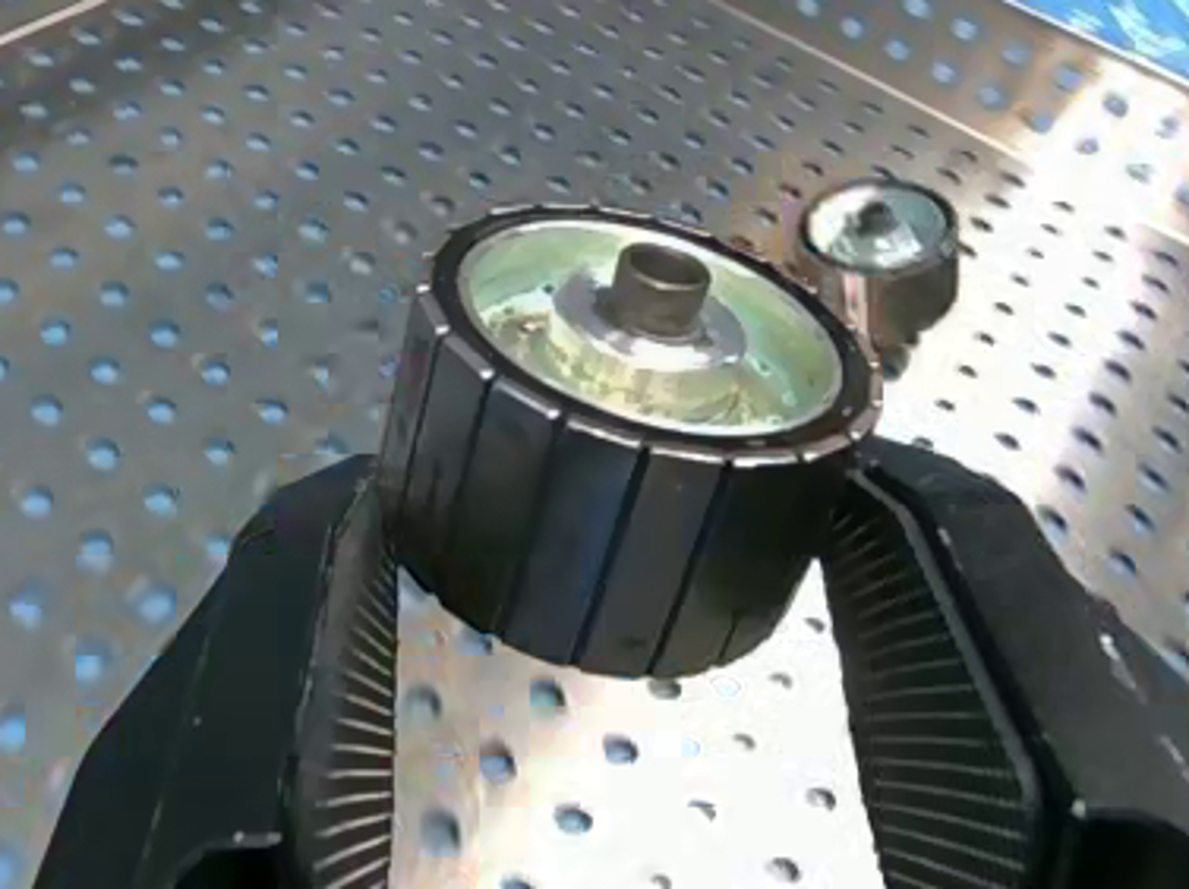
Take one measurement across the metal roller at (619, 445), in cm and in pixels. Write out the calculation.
True size ≈ 3.3 cm
Endpoints: (402, 356), (822, 529)
Apparent size = sqrt((822 - 402)^2 + (529 - 356)^2) = 454 px
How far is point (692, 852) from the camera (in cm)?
19.2
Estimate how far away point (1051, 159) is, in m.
0.353
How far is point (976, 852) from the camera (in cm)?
6.6
